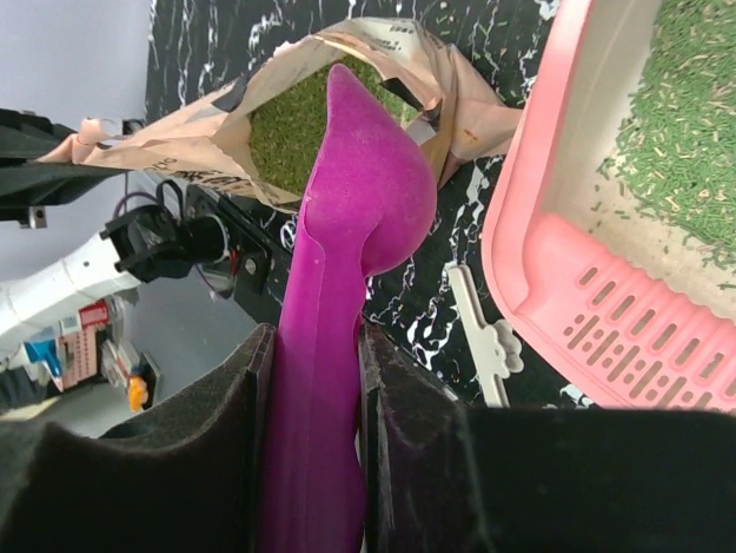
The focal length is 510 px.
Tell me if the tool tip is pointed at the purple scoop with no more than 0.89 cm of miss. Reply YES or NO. NO
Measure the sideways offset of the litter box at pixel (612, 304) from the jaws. right by 15.5 cm
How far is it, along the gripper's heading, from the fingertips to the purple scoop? 4.2 cm
